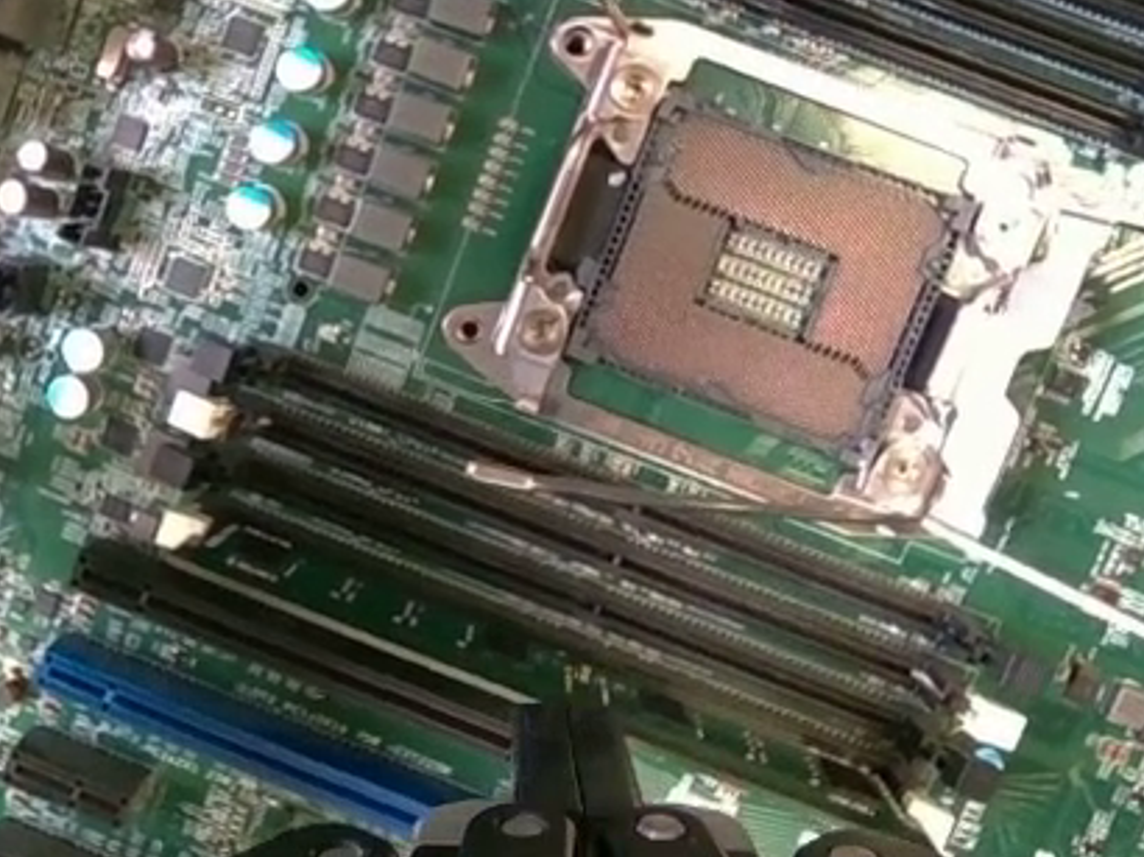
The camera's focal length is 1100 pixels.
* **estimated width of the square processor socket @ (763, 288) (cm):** 5.8
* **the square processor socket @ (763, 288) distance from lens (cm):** 20.2
